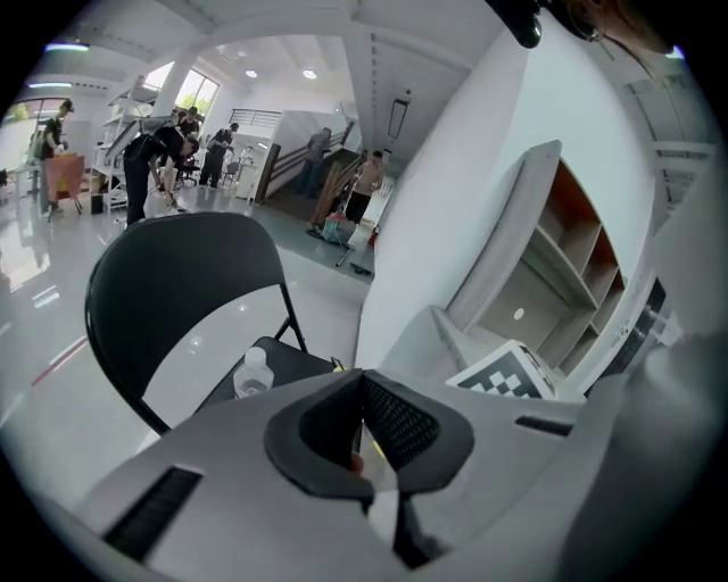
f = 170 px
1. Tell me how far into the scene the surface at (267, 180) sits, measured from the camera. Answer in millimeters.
2924
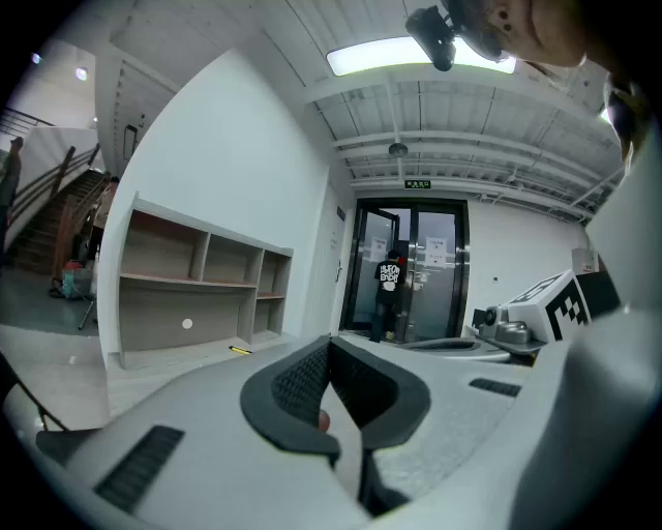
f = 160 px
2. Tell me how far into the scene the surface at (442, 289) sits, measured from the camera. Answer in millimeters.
2066
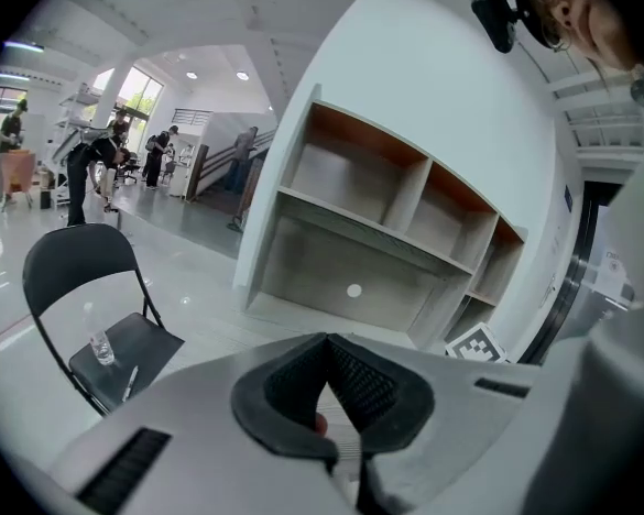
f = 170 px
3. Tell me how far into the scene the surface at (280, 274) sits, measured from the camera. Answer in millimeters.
530
